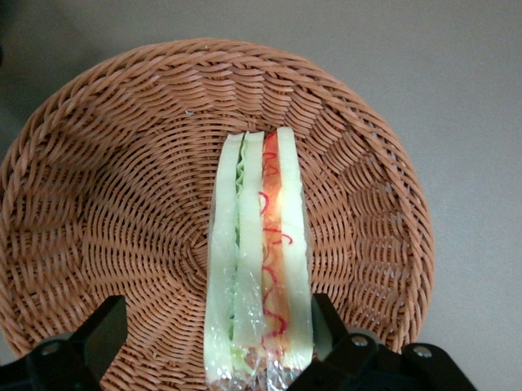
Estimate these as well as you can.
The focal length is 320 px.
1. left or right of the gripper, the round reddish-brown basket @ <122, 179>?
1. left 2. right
1
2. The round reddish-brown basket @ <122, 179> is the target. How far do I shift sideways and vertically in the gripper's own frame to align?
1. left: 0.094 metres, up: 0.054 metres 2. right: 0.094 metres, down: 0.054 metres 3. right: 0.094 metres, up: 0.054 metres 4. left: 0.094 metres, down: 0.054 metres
1
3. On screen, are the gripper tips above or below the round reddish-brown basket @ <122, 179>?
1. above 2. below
2
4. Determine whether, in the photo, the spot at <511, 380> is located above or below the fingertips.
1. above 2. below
2
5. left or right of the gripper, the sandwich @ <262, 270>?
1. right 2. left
1
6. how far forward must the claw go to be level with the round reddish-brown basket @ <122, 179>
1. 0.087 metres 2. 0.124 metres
1
